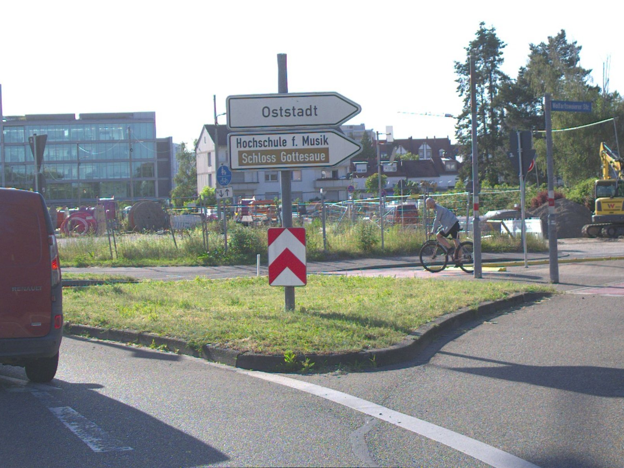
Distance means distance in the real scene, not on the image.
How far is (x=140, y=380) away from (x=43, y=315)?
1.20 meters

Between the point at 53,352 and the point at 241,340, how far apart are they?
3359 mm

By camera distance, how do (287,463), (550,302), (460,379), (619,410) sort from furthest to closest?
(550,302) > (460,379) > (619,410) > (287,463)

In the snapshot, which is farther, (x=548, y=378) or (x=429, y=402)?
(x=548, y=378)

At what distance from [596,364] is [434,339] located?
239 cm

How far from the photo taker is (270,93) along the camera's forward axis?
1735 cm

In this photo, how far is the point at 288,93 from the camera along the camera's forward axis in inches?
682

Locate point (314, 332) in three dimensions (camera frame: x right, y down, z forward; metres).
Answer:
(0.03, 1.02, 13.97)

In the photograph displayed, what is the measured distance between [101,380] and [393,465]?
4613 millimetres

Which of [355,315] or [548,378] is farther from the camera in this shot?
[355,315]

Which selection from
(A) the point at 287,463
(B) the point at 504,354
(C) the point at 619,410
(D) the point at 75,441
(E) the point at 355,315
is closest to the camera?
(A) the point at 287,463

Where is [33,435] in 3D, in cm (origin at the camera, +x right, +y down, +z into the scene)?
(-185, 133, 888)

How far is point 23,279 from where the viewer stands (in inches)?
437

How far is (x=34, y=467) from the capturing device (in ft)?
25.5

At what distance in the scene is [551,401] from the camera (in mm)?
10313

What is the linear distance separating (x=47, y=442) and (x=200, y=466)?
1414mm

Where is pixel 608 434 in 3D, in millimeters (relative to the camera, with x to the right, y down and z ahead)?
(1956, 1310, 8818)

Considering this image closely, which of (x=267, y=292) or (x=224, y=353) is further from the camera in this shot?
(x=267, y=292)

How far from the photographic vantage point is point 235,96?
17.0m

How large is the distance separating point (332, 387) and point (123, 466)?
358cm

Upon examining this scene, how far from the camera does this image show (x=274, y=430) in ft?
29.7

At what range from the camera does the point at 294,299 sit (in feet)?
62.9

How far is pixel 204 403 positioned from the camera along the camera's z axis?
10.3m
